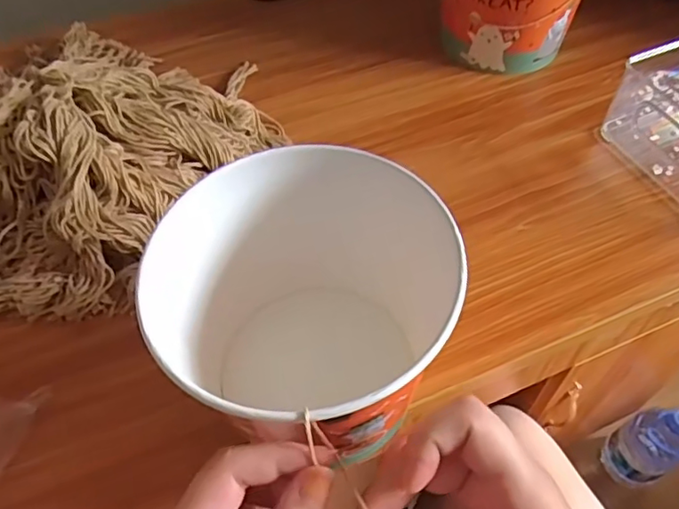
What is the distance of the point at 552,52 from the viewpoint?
0.58 metres

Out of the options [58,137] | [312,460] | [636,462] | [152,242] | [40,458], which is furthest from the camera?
[636,462]

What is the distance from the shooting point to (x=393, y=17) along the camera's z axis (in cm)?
65.8

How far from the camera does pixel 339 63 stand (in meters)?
0.61

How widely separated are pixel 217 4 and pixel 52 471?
0.53m

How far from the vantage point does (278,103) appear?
0.57 meters

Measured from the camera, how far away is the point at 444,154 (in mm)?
522

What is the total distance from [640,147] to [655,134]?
0.104 ft

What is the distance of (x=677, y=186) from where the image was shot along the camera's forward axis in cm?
47.4

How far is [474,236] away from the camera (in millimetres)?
467

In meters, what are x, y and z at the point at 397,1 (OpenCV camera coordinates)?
(0.069, -0.300, 0.677)

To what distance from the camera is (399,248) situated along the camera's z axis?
0.38 metres

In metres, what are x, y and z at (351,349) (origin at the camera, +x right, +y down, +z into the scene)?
(0.009, 0.068, 0.413)

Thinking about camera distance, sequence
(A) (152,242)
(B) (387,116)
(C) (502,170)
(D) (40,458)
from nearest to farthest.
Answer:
(A) (152,242), (D) (40,458), (C) (502,170), (B) (387,116)

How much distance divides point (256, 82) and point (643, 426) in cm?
84.0

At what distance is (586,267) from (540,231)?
0.149 ft

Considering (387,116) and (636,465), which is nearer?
(387,116)

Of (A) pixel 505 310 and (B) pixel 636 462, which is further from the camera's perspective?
(B) pixel 636 462

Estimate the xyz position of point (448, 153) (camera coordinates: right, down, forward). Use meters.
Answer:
(0.101, -0.093, 0.523)

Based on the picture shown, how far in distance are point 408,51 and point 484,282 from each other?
0.995 feet

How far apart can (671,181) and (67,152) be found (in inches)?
19.11

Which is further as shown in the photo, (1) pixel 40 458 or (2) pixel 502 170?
(2) pixel 502 170

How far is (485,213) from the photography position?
0.48 metres
